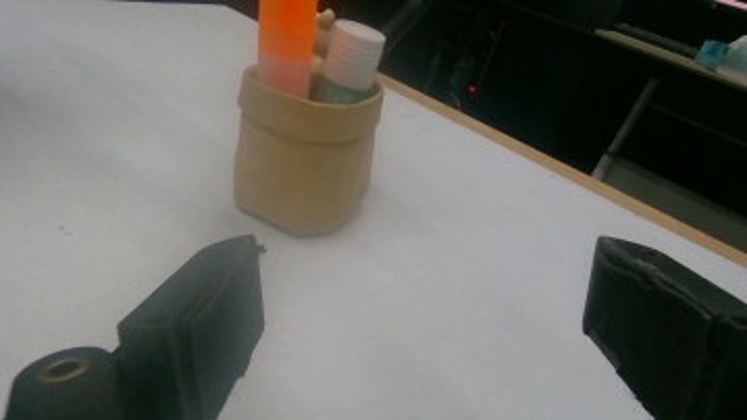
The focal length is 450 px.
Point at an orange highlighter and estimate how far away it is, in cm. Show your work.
Location: (290, 46)
Endpoints: (259, 49), (311, 49)
Apparent size = 311 − 259 = 52 px
Actual size ≈ 2.4 cm
Depth = focal length × actual size / apparent size = 450 × 2.4 / 52 = 20.8 cm
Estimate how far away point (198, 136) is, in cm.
31.5
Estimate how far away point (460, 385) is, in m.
0.196
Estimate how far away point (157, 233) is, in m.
0.225
